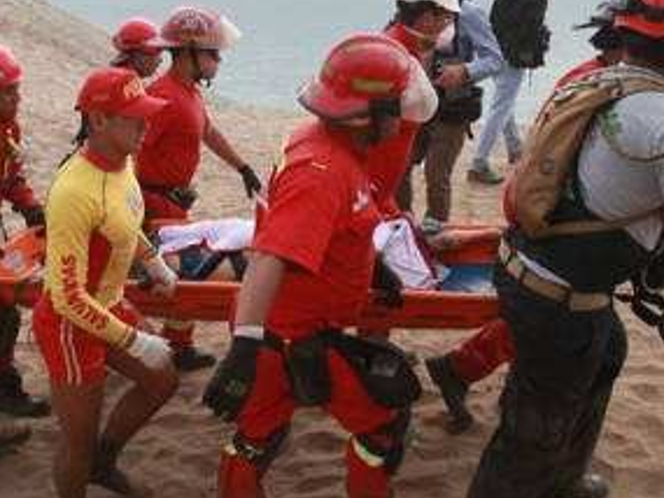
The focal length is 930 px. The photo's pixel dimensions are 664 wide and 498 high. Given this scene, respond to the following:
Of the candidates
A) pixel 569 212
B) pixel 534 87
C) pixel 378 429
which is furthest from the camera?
pixel 534 87

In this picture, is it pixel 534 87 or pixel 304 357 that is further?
pixel 534 87

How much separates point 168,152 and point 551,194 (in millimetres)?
2600

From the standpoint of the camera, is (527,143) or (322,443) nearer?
(527,143)

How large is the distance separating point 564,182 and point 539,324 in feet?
1.69

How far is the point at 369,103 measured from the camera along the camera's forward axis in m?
3.10

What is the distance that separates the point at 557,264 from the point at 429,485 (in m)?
1.78

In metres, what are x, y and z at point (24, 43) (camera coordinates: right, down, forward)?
(-6.47, -4.33, 19.05)

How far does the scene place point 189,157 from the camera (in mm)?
5054

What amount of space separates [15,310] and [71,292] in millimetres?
1712

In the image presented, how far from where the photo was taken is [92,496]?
14.3 ft

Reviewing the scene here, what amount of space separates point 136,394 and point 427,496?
1.45m

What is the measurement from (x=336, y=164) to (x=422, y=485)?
6.65 ft

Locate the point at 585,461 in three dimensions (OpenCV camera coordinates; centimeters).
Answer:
(109, 91, 413)

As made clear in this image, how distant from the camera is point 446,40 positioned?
625cm

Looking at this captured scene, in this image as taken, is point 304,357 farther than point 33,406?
No

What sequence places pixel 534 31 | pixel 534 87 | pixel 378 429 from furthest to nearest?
pixel 534 87, pixel 534 31, pixel 378 429

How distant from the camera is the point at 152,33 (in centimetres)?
496

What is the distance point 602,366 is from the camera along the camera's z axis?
351 centimetres

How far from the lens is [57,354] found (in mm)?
3590

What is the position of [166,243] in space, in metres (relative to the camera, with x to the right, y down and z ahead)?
(-0.87, -0.03, 4.88)

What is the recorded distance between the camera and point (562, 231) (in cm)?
302

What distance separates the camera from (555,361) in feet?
10.6
